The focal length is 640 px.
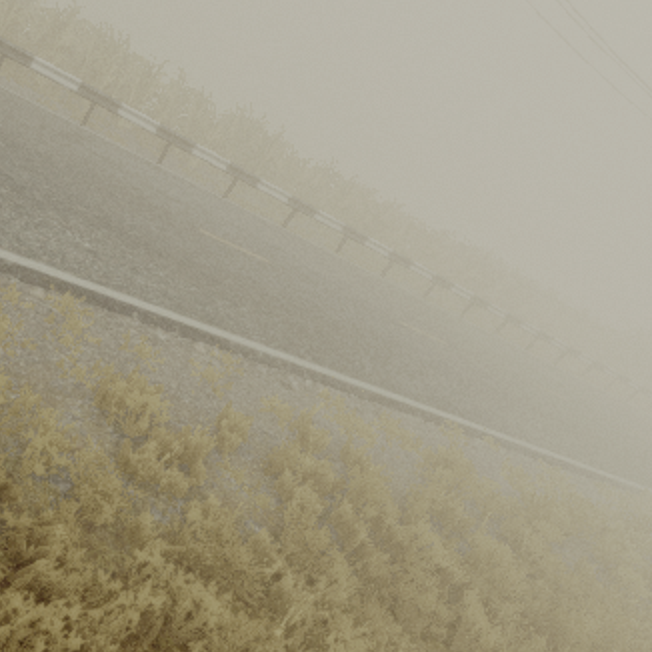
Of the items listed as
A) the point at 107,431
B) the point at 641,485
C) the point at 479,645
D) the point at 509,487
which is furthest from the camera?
the point at 641,485

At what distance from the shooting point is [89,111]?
45.9ft

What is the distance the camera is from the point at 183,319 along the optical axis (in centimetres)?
897

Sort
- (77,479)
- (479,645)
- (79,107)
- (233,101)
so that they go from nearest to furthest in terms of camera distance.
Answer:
1. (77,479)
2. (479,645)
3. (79,107)
4. (233,101)

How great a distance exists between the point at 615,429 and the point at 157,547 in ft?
63.5

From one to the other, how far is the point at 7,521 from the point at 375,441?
19.2 feet

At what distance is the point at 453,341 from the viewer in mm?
17806

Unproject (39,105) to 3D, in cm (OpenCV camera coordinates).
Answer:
(-620, -475, 1314)

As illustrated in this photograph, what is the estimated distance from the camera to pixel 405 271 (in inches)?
920

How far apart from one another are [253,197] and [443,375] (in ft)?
27.1

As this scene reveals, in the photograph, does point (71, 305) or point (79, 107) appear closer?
point (71, 305)

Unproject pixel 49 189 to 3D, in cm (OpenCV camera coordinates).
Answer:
(-432, -213, 950)

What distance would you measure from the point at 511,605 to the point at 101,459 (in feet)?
17.5

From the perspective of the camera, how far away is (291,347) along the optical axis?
34.6 ft

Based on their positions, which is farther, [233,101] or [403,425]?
[233,101]

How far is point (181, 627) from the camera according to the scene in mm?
5114

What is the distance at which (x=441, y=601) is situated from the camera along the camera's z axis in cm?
727

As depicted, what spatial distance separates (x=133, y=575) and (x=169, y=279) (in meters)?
5.45

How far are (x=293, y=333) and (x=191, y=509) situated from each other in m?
5.31

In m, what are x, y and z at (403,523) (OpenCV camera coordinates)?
(0.95, 2.56, 8.48)

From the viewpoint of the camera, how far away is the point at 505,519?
420 inches

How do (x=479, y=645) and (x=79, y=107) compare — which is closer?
(x=479, y=645)
